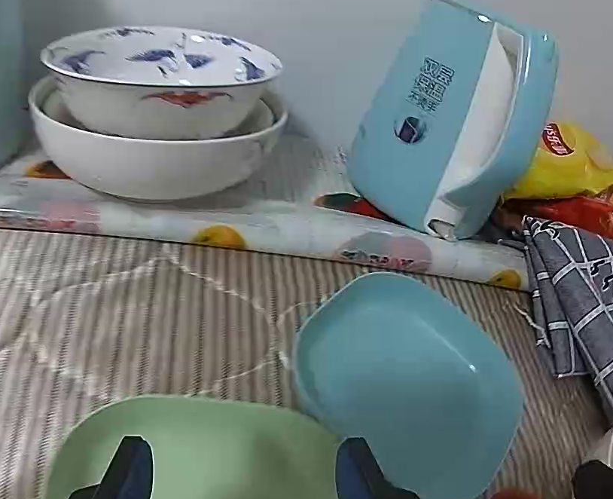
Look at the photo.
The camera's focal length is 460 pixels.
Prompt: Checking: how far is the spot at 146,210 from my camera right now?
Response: 306mm

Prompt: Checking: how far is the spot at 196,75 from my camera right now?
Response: 392mm

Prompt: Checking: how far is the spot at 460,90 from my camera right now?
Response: 330mm

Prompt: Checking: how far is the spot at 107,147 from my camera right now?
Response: 254mm

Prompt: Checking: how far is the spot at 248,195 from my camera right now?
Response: 368mm

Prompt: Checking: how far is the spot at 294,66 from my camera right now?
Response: 429mm

